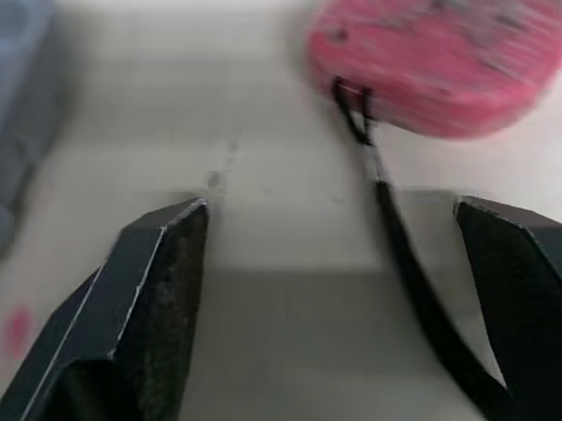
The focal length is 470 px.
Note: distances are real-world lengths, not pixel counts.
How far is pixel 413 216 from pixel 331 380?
0.04 metres

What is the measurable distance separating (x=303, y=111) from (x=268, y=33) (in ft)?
0.09

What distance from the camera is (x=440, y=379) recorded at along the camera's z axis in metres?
0.09

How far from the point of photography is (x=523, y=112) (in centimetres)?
11.2

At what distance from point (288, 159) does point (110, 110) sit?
0.05 m

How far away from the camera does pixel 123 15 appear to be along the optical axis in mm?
136

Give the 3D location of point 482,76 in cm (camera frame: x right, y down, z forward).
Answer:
(4.4, -2.9, 10.2)

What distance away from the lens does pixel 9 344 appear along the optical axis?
0.10 metres

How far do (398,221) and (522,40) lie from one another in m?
0.05

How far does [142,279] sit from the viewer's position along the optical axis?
0.07 meters

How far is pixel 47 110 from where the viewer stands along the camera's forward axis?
0.371 feet

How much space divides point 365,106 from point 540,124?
46 mm

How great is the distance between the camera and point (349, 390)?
95mm

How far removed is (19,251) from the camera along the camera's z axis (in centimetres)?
10.3

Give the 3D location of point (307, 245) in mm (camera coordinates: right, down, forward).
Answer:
(6, 8, 108)

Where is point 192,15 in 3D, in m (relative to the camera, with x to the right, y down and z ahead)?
(-0.026, -0.057, 0.136)

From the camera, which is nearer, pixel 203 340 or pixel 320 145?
pixel 203 340

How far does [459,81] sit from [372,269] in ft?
0.15

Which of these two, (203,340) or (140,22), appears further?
(140,22)

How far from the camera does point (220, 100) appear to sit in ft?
0.41
